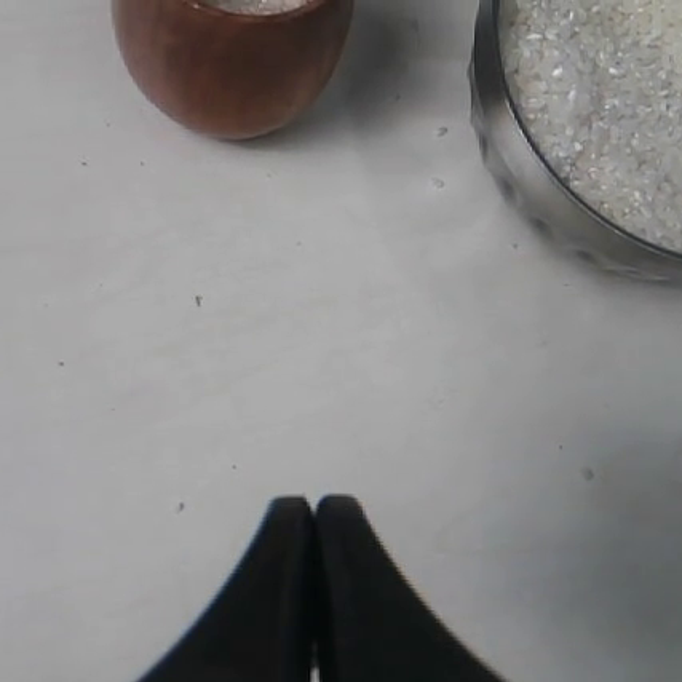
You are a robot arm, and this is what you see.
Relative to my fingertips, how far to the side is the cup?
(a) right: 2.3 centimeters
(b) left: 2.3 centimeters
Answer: (b) left: 2.3 centimeters
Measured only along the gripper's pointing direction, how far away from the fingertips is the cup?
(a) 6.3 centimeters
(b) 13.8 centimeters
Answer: (b) 13.8 centimeters
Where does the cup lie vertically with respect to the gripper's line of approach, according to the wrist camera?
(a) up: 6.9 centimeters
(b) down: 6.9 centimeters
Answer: (a) up: 6.9 centimeters
